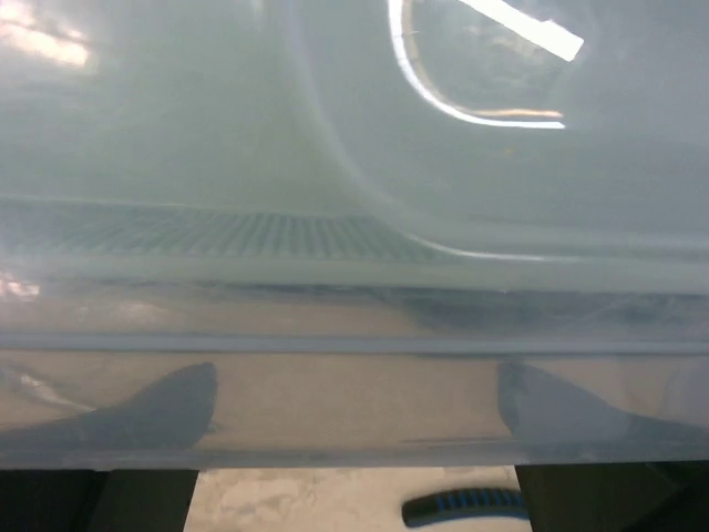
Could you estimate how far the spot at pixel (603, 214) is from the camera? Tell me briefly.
261 millimetres, roughly.

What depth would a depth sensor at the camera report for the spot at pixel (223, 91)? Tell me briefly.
Roughly 231 millimetres.

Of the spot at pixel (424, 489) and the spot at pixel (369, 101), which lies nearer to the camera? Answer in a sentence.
That's the spot at pixel (369, 101).

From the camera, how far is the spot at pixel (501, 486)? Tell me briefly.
Close to 325 millimetres.

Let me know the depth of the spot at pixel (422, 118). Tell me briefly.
245 millimetres from the camera.

